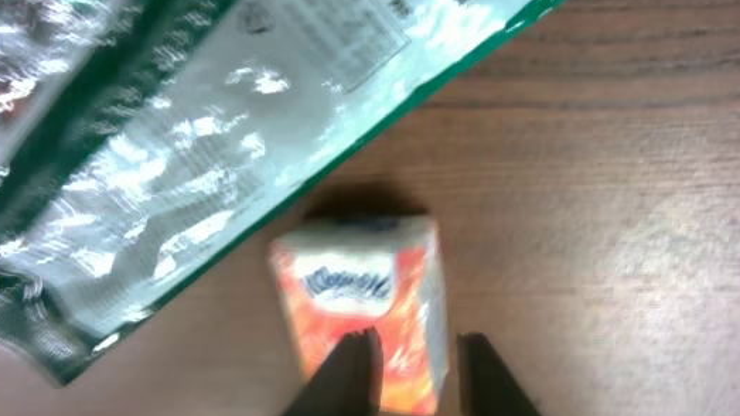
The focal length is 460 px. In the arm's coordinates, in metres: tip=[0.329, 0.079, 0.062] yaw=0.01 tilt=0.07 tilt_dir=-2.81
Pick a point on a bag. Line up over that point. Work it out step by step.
Bag: pixel (280, 40)
Spot straight below the gripper: (422, 196)
Gap right in the image ≈ -0.038 m
Gap up in the image ≈ 0.055 m
Image right, in the arm's axes = (cos(yaw), sin(yaw)) = (cos(0.01), sin(0.01)) = (1.000, 0.010)
Image up, in the arm's axes = (-sin(yaw), cos(yaw)) = (-0.010, 1.000)
Move = gap right × image right + gap up × image up = -0.038 × (1.000, 0.010) + 0.055 × (-0.010, 1.000) = (-0.039, 0.055) m
Target = tip + move = (0.329, 0.079) + (-0.039, 0.055) = (0.290, 0.134) m
Length of the move = √((-0.039)² + 0.055²) = 0.067 m
Lined up before moving (within 0.02 m)? 0.067 ≥ 0.02, so no
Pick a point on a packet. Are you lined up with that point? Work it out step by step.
Packet: pixel (357, 269)
Spot straight below the gripper: (422, 196)
Gap right in the image ≈ -0.019 m
Gap up in the image ≈ -0.013 m
Image right, in the arm's axes = (cos(yaw), sin(yaw)) = (cos(0.01), sin(0.01)) = (1.000, 0.010)
Image up, in the arm's axes = (-sin(yaw), cos(yaw)) = (-0.010, 1.000)
Move = gap right × image right + gap up × image up = -0.019 × (1.000, 0.010) + (-0.013) × (-0.010, 1.000) = (-0.019, -0.013) m
Target = tip + move = (0.329, 0.079) + (-0.019, -0.013) = (0.310, 0.066) m
Length of the move = √((-0.019)² + (-0.013)²) = 0.023 m
Lined up (within 0.02 m)? 0.023 ≥ 0.02, so no
